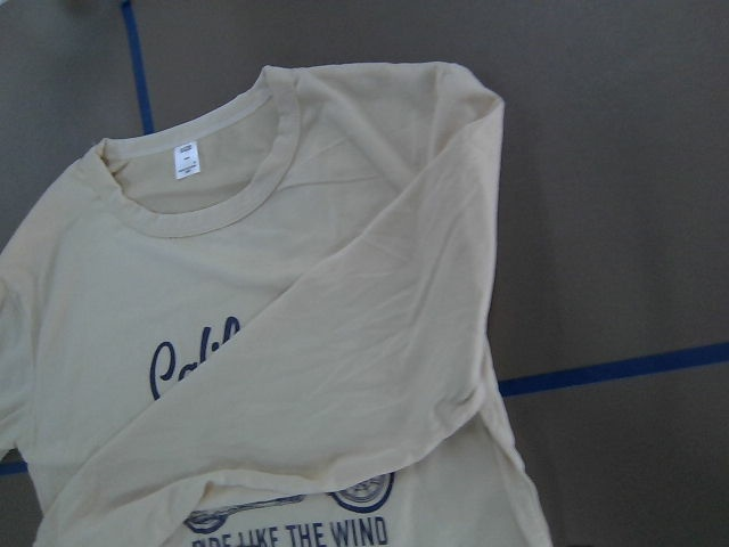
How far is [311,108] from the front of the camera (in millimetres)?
361

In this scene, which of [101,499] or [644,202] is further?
[101,499]

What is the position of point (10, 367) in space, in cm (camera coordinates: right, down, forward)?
(-30.5, 8.2, 45.1)

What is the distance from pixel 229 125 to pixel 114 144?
0.107 metres

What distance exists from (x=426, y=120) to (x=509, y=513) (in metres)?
0.243

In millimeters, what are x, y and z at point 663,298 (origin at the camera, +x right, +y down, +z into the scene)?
(162, 14, 287)

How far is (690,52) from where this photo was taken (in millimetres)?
285

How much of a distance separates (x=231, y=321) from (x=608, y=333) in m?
0.246

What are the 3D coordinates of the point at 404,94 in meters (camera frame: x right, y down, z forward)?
(0.025, -0.114, 0.338)

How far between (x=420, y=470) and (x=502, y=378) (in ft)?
0.248

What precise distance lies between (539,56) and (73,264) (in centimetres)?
38.1

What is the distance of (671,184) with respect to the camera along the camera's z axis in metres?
0.287

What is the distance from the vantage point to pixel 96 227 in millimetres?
420

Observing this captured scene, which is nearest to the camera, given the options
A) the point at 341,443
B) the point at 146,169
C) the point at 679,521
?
the point at 679,521

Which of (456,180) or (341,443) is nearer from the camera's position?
(456,180)

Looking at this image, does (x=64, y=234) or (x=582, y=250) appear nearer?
(x=582, y=250)

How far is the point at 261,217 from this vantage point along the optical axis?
0.371 metres

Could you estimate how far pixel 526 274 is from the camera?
0.311 m

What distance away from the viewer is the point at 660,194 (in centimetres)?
28.9

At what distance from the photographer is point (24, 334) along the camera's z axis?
1.463 feet

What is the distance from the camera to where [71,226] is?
42.7 cm

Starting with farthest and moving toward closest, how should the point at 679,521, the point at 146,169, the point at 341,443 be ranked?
1. the point at 146,169
2. the point at 341,443
3. the point at 679,521

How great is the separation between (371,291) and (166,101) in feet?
0.724
